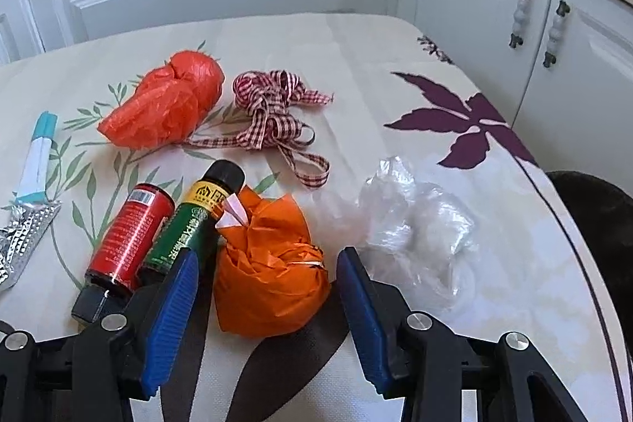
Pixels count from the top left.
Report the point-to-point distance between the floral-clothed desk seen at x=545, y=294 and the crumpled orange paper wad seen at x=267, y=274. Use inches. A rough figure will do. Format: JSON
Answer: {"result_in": 5}
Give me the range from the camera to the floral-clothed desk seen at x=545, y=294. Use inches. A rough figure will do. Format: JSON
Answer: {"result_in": 5}
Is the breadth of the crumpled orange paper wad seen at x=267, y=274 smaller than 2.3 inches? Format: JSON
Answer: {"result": true}
